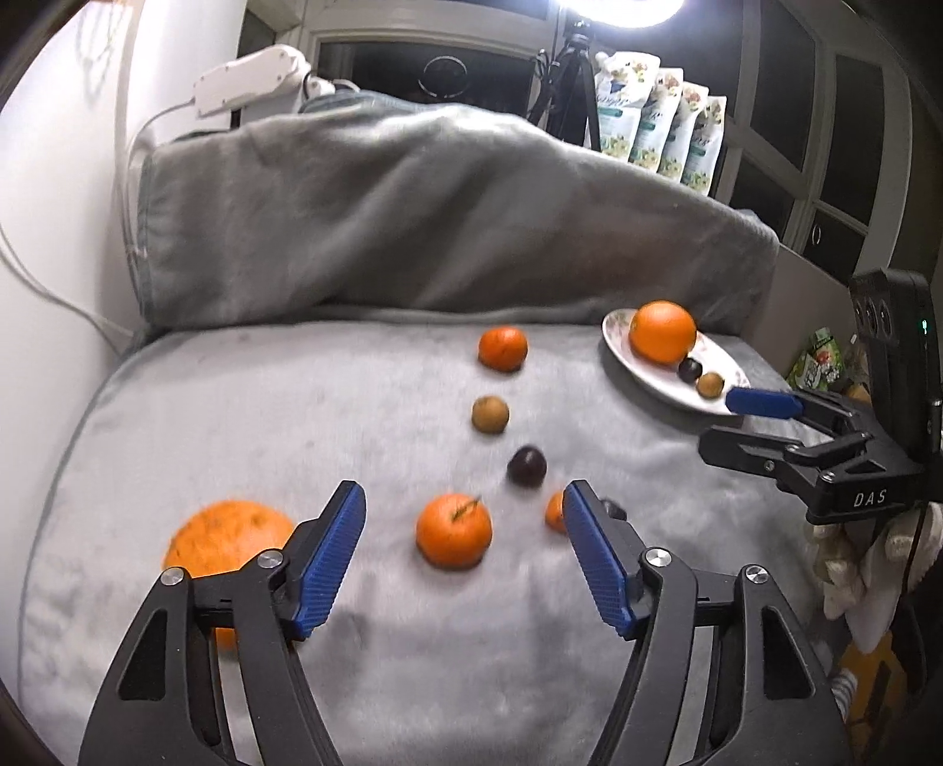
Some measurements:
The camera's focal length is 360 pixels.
Distance of the mandarin near (454, 530) from the lens? Tell me briefly. -> The mandarin near (454, 530) sits about 6.2 in away.
For a two-finger grasp, how wide is the mandarin near (454, 530)? Tell me briefly. -> Best guess: 1.5 in.
